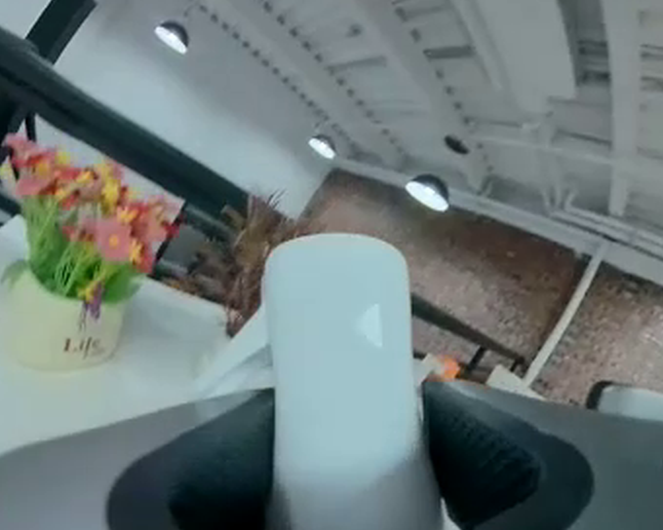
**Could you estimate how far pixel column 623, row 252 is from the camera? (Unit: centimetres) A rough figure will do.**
306 cm

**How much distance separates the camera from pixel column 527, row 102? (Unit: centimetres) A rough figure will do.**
230 cm

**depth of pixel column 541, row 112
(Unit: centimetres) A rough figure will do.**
230 cm

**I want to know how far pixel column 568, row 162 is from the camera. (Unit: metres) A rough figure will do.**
3.05 m

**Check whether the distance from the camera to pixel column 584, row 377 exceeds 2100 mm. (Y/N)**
Y

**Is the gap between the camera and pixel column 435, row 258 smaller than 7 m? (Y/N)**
Y

